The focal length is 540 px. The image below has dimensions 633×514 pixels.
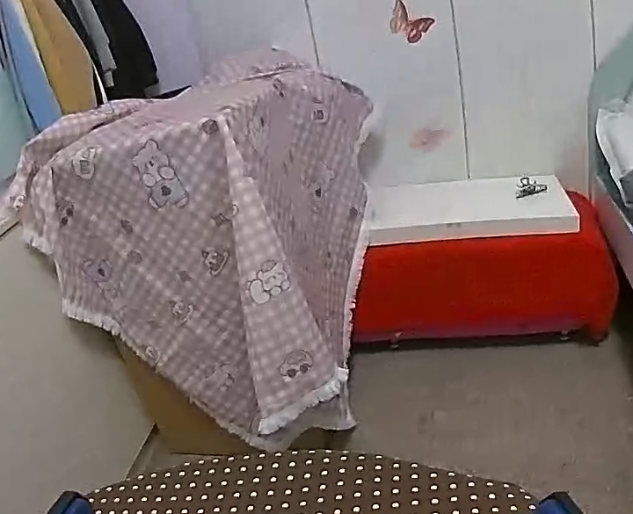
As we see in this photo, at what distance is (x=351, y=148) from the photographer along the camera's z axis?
4.464 feet

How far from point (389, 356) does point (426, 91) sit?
2.511 ft

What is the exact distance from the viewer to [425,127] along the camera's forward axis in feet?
5.04

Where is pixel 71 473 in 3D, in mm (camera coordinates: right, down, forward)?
(-531, 447, 1014)

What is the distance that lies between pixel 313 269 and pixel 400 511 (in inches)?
32.14

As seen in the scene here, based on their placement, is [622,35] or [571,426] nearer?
[571,426]

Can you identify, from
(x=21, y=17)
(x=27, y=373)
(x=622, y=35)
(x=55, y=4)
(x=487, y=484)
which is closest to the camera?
(x=487, y=484)

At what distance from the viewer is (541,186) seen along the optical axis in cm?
143.2

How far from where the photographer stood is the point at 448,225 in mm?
1347

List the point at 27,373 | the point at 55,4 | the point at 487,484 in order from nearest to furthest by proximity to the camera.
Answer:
the point at 487,484 → the point at 27,373 → the point at 55,4

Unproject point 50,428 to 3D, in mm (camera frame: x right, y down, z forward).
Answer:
(-546, 332, 973)

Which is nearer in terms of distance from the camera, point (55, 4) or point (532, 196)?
point (55, 4)

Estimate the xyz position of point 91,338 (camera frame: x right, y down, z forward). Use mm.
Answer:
(-507, 172, 1143)

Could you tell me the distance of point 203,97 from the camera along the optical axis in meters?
1.12

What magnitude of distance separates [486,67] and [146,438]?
4.476 ft

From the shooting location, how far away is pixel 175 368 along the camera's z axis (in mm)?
1116

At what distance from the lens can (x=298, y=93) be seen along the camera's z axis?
3.902 feet

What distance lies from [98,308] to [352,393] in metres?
0.70

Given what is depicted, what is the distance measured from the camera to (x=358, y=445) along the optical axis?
124.7 centimetres

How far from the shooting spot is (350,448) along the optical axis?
124.4 cm

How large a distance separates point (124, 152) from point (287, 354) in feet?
1.55

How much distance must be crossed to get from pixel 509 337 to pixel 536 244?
342 mm

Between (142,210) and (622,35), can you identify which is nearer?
(142,210)
